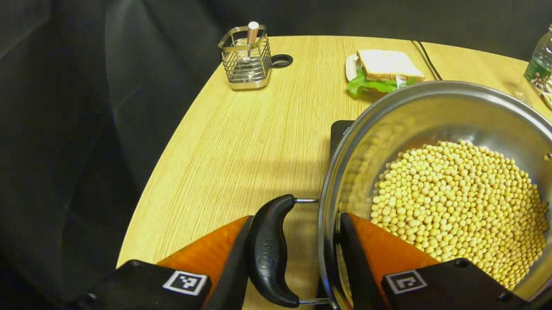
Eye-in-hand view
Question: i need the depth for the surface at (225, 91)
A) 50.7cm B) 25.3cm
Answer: A) 50.7cm

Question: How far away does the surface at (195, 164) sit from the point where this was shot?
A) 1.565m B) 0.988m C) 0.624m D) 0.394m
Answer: D) 0.394m

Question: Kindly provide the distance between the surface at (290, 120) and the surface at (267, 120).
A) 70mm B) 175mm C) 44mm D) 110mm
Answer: C) 44mm

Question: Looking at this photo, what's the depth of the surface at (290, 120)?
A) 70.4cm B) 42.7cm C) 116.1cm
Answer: B) 42.7cm

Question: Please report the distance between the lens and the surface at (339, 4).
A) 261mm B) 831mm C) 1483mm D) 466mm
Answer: D) 466mm

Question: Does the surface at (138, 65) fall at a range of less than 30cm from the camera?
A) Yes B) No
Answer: B) No

